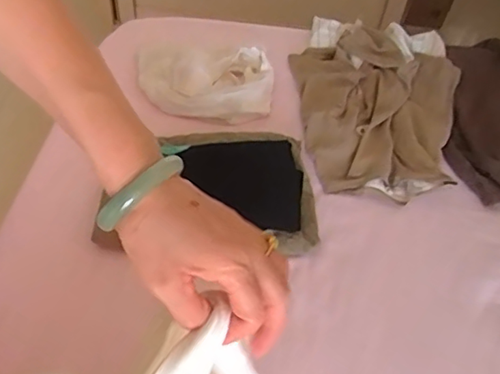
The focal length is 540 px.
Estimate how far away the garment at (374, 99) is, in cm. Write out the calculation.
Edges: (396, 24), (398, 202)
Actual span ≈ 28.9 cm
Apparent span = sqrt((398 - 396)^2 + (202 - 24)^2) = 178 px
Distance = focal length * actual span / apparent span = 540 * 28.9 / 178 = 87.7 cm
